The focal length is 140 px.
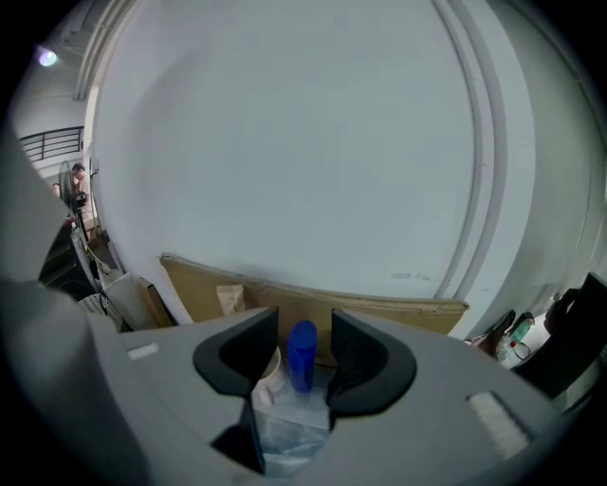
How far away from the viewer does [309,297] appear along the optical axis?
7.64 inches

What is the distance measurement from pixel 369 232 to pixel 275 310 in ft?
0.508

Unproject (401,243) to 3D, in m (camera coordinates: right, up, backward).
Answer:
(0.134, -0.004, -0.182)

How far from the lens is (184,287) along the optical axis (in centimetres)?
27.8

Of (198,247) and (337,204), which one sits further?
(198,247)

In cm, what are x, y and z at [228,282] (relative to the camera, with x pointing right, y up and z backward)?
(-13.7, -7.2, -22.5)

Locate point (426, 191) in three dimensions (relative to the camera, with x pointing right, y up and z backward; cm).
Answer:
(15.8, 6.6, -15.3)

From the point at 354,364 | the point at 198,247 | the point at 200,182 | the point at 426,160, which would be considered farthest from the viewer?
the point at 198,247

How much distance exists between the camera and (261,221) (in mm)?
206

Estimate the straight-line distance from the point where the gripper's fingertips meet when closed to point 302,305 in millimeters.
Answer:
105

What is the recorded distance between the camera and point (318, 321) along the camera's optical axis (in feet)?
0.683

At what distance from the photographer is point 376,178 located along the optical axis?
16.3 cm

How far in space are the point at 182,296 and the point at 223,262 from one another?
0.217m

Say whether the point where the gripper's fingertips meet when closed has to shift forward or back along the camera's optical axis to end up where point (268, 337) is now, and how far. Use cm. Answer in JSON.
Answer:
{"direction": "back", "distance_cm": 2.7}

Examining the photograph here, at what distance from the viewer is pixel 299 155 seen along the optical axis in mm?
165

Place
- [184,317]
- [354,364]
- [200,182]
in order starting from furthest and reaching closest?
[184,317] → [200,182] → [354,364]

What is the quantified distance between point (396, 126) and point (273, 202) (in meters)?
0.192

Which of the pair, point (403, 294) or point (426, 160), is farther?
point (403, 294)

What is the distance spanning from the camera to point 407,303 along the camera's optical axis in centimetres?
16.8

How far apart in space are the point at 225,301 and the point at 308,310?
0.436ft

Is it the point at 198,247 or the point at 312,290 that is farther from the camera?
the point at 198,247

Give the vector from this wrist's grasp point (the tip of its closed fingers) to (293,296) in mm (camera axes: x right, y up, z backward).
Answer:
(-13, -28, -95)

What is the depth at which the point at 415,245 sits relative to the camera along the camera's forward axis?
17.9 cm

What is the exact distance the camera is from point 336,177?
16.9 centimetres

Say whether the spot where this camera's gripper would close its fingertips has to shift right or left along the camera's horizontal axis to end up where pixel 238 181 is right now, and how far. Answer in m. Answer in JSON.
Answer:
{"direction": "left", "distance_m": 0.094}

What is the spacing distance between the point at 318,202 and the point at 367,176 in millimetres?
72

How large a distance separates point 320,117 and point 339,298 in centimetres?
23.6
